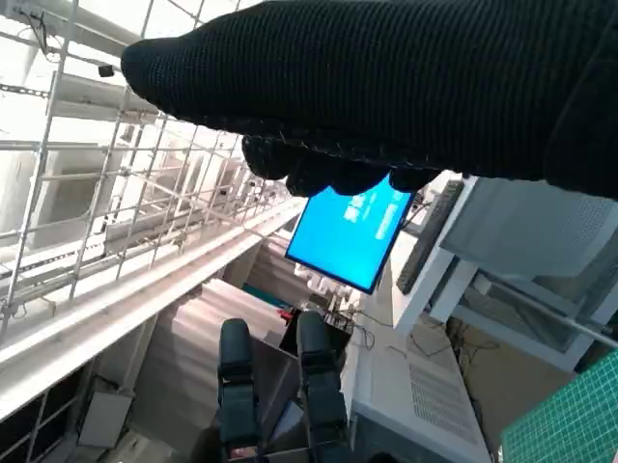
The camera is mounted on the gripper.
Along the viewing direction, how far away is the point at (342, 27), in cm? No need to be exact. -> 6 cm.
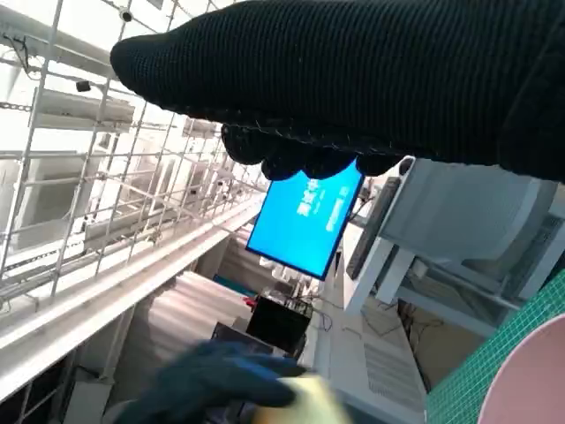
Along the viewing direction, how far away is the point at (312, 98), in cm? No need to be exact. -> 6 cm.
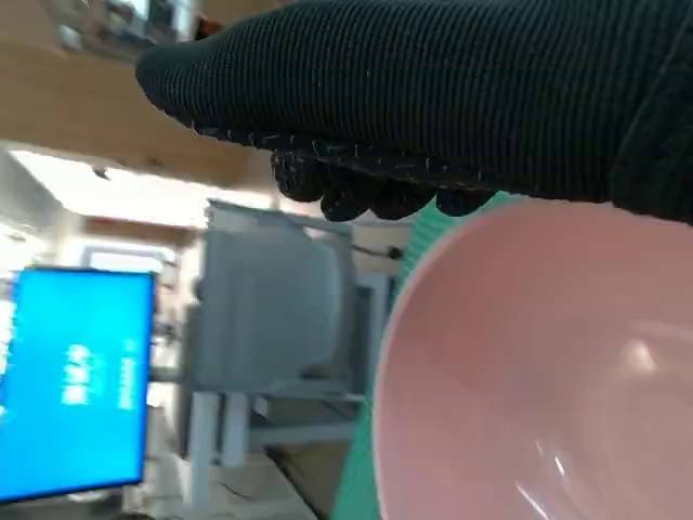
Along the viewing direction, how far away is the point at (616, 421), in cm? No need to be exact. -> 15 cm.
